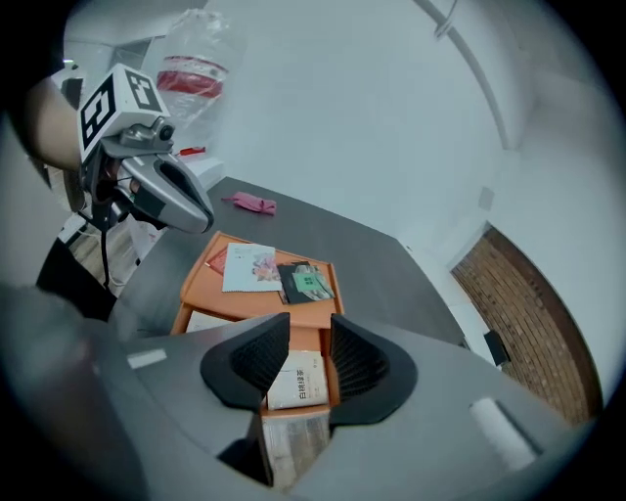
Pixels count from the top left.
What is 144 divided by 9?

144 divided by 9 is 16.

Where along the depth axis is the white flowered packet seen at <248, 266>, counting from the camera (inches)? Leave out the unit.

8.8

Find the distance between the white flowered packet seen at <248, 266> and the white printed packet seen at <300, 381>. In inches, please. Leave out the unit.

7.6

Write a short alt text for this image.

A gripper's view of a dark tabletop with an orange container and flat packets on it.

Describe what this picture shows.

A wide-angle view over black gripper jaws shows a dark table with an orange box or tray holding flat packets, a pink item behind it, and another gripper with black-and-white markers on the left.

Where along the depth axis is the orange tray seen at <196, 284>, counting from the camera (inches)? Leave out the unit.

6.4

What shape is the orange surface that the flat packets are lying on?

It is roughly rectangular.

